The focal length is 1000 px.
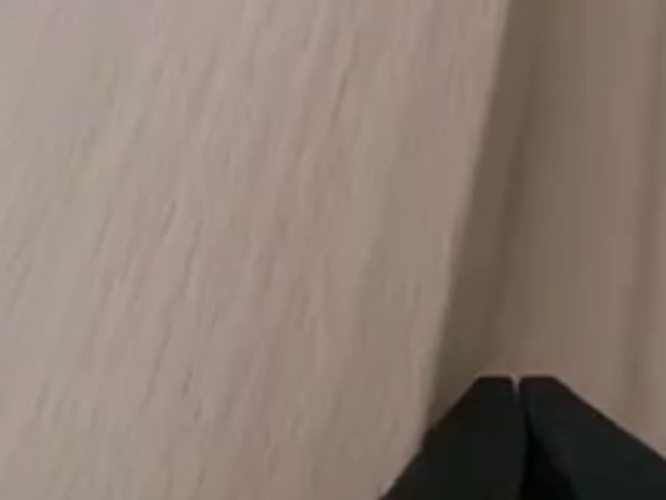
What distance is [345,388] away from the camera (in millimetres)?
97

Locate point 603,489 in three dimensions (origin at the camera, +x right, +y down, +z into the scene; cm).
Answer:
(2.1, 1.9, 7.5)

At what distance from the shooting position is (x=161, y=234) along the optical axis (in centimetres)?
11.2

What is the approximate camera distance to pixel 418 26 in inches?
4.39

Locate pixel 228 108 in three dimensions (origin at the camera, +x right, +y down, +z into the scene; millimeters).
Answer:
(-12, -16, 116)

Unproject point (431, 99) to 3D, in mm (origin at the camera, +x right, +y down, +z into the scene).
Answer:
(11, -16, 107)

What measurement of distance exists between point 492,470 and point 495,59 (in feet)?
0.155

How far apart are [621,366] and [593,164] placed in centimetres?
3.3

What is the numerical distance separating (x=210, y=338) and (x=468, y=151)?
0.033 metres

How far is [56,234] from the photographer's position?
11.7 centimetres

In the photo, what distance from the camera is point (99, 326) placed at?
0.109 m

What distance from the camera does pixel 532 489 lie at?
0.084 meters

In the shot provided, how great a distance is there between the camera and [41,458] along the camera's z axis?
10.5 cm

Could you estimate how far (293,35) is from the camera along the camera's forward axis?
0.384 ft

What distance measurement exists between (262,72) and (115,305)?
0.031 metres

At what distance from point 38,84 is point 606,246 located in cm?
8.1

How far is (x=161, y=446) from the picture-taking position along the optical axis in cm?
10.1

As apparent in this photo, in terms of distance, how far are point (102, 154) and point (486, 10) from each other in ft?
0.155
